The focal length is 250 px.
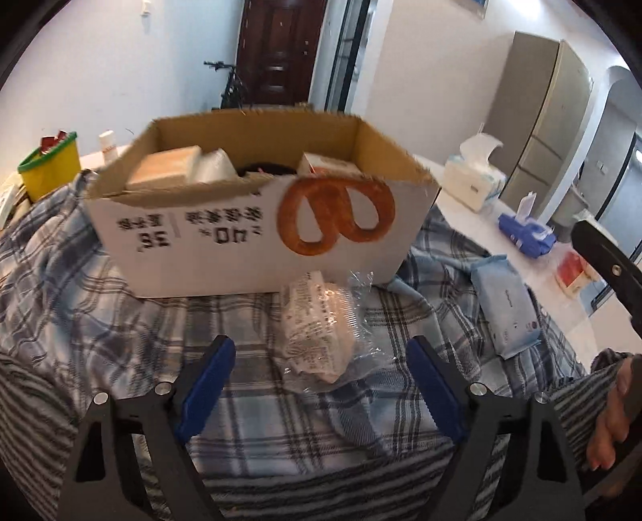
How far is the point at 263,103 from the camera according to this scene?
3210mm

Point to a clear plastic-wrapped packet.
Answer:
(317,325)

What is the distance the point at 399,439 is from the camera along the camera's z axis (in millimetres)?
121

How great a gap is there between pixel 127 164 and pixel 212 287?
0.117 meters

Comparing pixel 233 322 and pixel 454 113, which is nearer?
pixel 233 322

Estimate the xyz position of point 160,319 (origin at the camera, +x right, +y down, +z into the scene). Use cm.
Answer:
(-11.3, 3.4, 14.5)

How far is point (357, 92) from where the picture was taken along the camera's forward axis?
1354 mm

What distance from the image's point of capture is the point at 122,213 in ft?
0.319

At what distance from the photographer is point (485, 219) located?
35.0 centimetres

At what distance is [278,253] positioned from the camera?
0.480 feet

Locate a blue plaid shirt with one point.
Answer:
[100, 305]

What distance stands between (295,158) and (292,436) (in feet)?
0.764

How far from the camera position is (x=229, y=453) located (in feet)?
0.326

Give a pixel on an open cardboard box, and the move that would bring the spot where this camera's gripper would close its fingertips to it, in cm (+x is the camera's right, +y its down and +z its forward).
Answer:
[257,224], offset (-3.3, -6.0, -0.3)

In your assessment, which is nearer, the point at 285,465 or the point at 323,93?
the point at 285,465

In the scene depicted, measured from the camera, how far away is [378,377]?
14.5cm

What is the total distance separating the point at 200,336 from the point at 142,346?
0.136ft

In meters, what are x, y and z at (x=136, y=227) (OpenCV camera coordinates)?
(-0.101, -0.024, 0.107)

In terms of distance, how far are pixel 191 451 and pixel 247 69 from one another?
166.21 inches

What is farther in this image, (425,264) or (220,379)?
(425,264)
